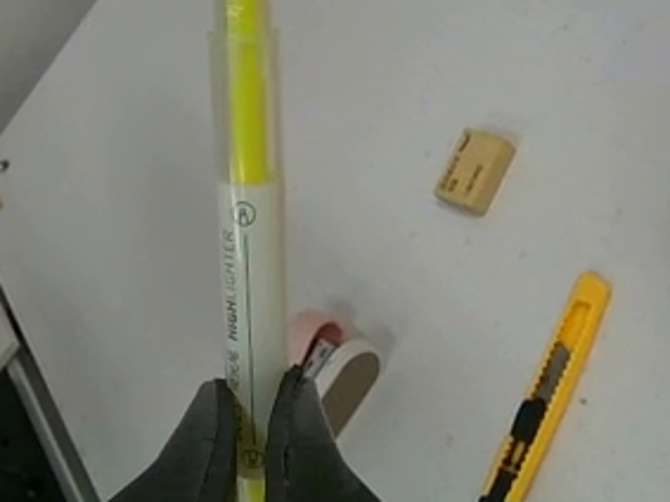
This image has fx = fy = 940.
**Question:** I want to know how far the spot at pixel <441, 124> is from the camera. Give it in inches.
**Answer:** 16.8

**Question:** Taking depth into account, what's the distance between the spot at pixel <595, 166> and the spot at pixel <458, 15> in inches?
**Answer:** 4.5

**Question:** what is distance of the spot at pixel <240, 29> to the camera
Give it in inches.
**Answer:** 4.9

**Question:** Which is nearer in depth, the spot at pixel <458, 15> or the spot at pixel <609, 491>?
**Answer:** spot at pixel <609, 491>

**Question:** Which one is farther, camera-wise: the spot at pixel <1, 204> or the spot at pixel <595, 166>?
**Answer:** spot at pixel <1, 204>

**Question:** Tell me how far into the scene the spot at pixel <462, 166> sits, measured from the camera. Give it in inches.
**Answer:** 15.7

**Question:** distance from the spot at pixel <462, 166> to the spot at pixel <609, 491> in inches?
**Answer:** 5.7

